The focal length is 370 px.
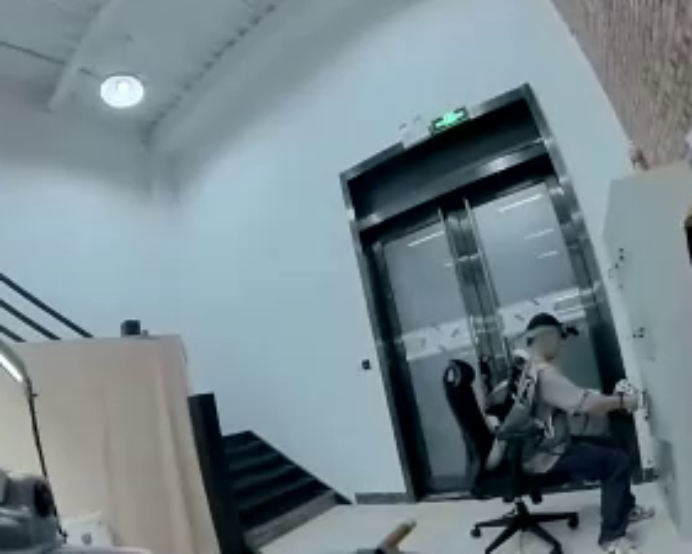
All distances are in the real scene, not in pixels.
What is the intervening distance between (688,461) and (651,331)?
26.85 inches

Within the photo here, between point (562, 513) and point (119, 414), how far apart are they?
9.994 ft

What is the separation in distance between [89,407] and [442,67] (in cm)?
402.7

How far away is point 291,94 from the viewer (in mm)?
4316

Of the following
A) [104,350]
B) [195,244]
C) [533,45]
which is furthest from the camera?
[195,244]

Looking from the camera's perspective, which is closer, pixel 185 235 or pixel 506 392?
pixel 506 392

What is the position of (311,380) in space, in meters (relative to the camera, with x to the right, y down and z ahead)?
(-0.358, 1.017, 3.598)

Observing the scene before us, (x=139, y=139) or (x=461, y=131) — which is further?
(x=139, y=139)

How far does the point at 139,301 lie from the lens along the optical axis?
174.17 inches

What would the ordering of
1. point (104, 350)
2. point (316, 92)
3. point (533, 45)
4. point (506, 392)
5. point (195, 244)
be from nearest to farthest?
point (506, 392) < point (104, 350) < point (533, 45) < point (316, 92) < point (195, 244)

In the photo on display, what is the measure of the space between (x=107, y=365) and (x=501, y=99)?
146.85 inches

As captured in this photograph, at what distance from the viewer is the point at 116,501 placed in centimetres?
200.9

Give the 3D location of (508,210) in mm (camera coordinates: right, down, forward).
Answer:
(1380, -618, 3088)

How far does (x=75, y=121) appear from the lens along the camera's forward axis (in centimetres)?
457.7

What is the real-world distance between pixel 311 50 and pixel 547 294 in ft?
12.375

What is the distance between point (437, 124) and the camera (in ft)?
10.891

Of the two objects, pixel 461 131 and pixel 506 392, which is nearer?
pixel 506 392

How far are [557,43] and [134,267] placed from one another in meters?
5.149

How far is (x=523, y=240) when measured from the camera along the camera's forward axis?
2.977 meters

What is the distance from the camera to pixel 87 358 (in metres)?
2.299

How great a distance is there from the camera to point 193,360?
178.92 inches

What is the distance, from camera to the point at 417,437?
10.165 ft

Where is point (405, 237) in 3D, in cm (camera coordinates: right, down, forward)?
(55.6, -38.5, 357.5)
